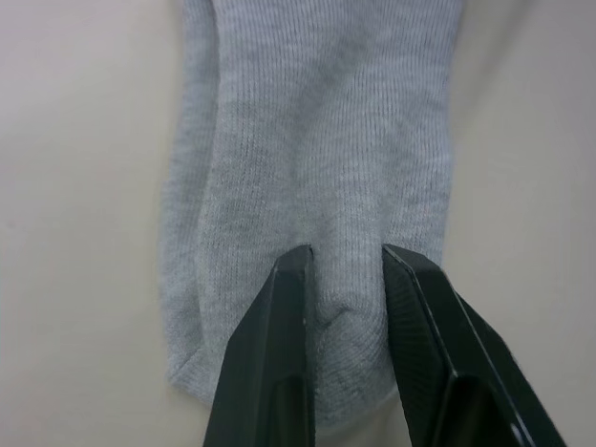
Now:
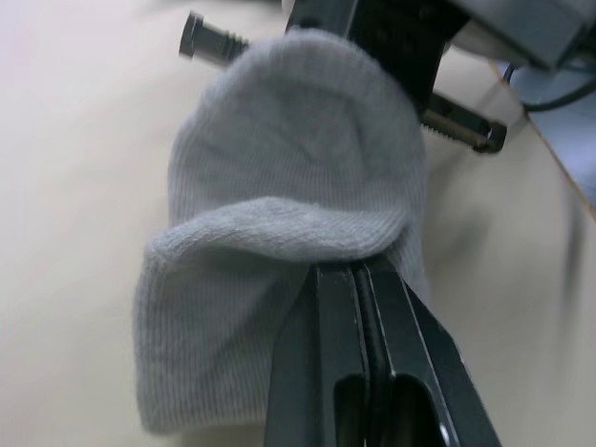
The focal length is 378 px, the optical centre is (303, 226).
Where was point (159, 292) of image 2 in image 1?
moved
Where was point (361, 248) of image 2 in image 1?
moved
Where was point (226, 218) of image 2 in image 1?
moved
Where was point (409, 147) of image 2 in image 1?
moved
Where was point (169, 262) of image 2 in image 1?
moved
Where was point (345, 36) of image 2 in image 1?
out of view
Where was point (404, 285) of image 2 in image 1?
on the gripper
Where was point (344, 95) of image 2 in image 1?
out of view
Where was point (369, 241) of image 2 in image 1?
moved
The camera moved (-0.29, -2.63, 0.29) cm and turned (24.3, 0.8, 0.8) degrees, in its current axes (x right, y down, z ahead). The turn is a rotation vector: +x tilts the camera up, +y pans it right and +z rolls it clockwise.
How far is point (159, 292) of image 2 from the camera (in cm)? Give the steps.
Match in image 1: it moved, so can't triangulate
Depth by eye ≈ 8.2 cm
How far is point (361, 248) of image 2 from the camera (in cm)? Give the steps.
Match in image 1: it moved, so can't triangulate
Depth by eye ≈ 7.9 cm
